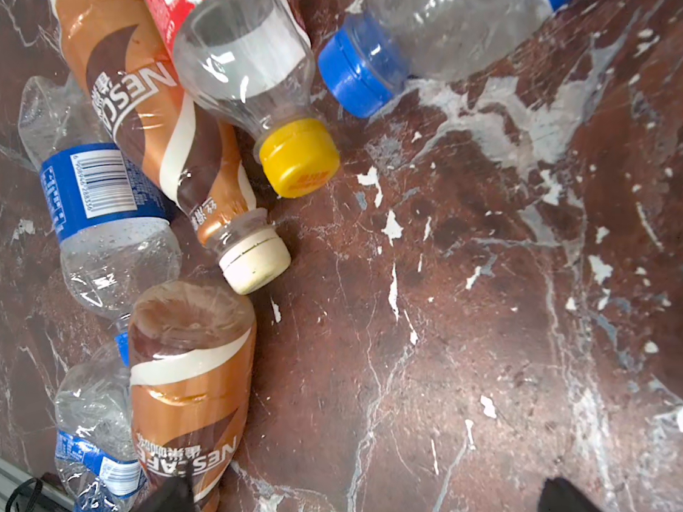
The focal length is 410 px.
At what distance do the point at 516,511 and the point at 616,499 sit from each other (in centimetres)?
3.8

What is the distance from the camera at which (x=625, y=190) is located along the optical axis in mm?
135

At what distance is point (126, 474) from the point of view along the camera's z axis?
26.8cm

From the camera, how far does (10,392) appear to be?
0.445 m

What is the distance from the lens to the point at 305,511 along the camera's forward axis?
0.228 meters

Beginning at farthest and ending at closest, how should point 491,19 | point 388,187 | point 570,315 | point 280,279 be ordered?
point 280,279
point 388,187
point 570,315
point 491,19

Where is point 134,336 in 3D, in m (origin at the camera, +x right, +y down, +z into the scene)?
(-0.091, 0.033, 0.185)

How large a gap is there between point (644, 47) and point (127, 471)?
334 mm

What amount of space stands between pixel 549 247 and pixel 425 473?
0.360ft

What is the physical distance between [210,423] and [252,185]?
0.376 ft

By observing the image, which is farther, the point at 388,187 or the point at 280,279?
the point at 280,279

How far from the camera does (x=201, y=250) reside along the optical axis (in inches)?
10.11

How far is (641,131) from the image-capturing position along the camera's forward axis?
0.430 ft

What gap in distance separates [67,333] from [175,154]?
255 mm

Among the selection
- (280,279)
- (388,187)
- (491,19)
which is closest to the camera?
(491,19)

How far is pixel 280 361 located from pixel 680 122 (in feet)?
0.654

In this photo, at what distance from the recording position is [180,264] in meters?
0.254

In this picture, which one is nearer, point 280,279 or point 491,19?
point 491,19

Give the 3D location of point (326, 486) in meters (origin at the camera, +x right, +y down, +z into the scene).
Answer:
(-0.008, 0.116, 0.218)

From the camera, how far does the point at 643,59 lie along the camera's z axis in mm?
129

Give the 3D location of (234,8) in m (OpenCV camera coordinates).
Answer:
(-0.038, -0.083, 0.151)

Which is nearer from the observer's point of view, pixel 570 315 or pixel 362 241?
pixel 570 315

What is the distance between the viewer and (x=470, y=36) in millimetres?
127
